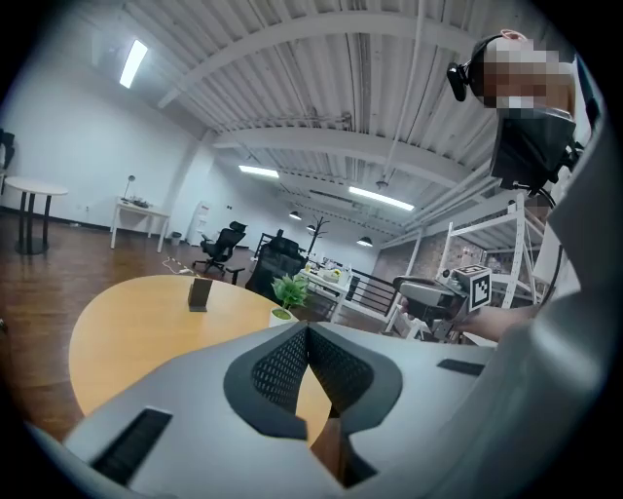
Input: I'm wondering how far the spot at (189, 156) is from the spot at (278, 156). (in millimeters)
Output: 2303 mm
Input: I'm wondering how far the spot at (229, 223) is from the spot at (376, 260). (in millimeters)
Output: 5394 mm
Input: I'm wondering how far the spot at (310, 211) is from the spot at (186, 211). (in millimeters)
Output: 3886 mm
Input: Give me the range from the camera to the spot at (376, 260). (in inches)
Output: 194.4 in
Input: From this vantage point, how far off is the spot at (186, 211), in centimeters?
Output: 305.7 cm
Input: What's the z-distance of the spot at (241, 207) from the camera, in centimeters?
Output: 510.5 cm
